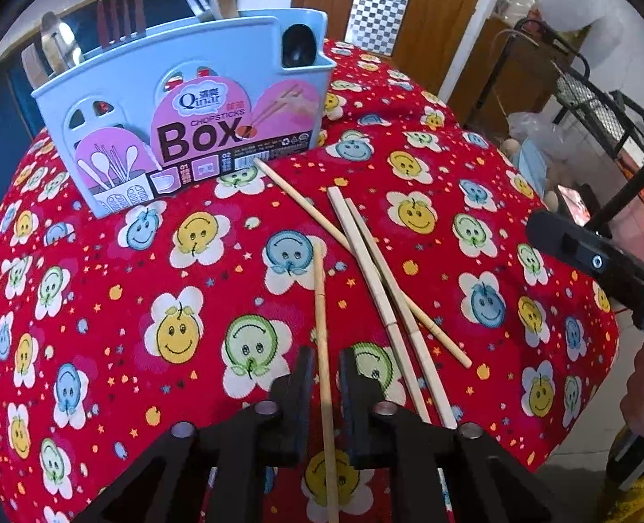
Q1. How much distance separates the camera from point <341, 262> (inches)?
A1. About 5.9 inches.

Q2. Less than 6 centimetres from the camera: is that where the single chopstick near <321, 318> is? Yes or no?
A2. no

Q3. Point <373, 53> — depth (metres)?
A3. It's 1.130 metres away.

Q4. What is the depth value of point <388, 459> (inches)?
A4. The camera is 2.4 inches from point <388, 459>.

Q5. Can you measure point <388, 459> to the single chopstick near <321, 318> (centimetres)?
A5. Roughly 7.8 centimetres.

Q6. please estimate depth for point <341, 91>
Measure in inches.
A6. It's roughly 9.9 inches from the lens.

